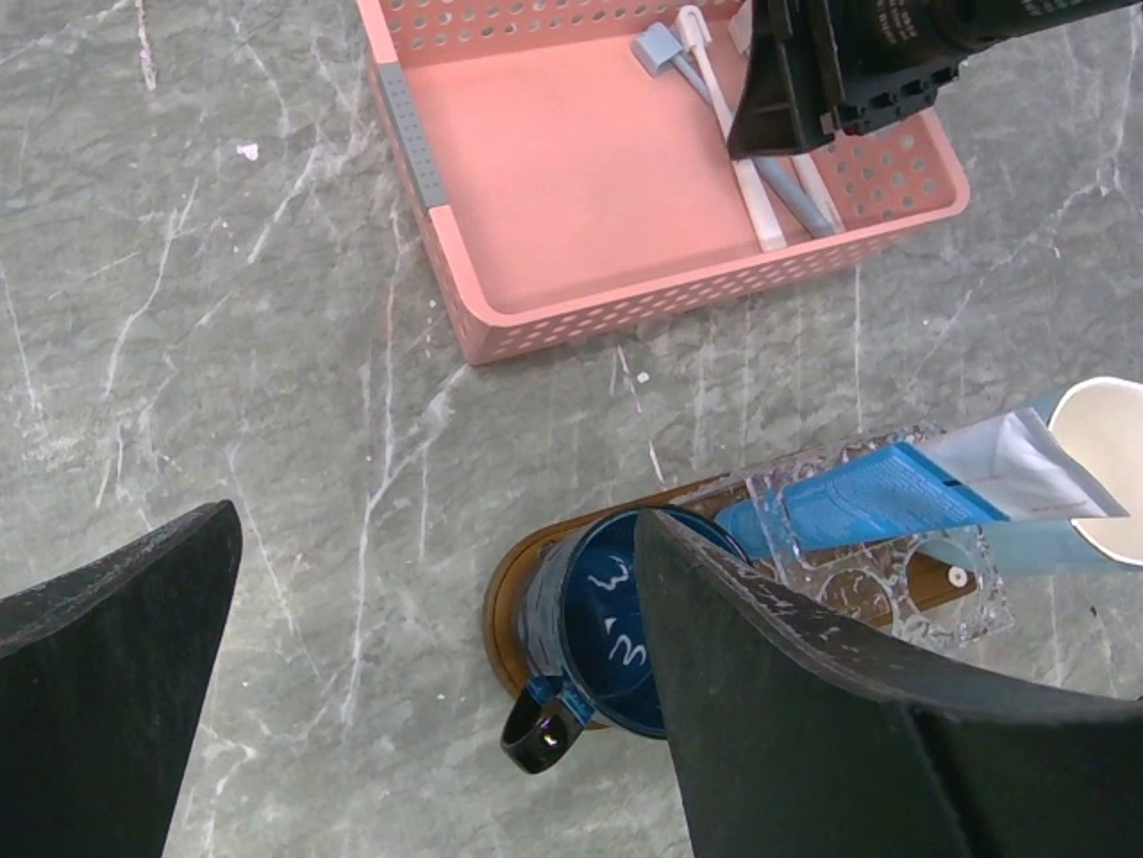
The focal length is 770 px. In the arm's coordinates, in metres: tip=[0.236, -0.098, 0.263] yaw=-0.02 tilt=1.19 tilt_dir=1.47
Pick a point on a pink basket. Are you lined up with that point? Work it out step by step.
Pink basket: pixel (559, 152)
Going straight down, the gripper lands at: (355, 613)
Error right in the image ≈ 0.109 m
Error up in the image ≈ 0.277 m
Image right, in the arm's axes = (cos(yaw), sin(yaw)) = (cos(-0.02), sin(-0.02)) = (1.000, -0.020)
Image up, in the arm's axes = (-sin(yaw), cos(yaw)) = (0.020, 1.000)
Move = error right × image right + error up × image up = 0.109 × (1.000, -0.020) + 0.277 × (0.020, 1.000) = (0.115, 0.275) m
New position = tip + move = (0.236, -0.098) + (0.115, 0.275) = (0.351, 0.177) m
Distance to move = √(0.115² + 0.275²) = 0.298 m
Lined up (within 0.02 m)? 0.298 ≥ 0.02, so no
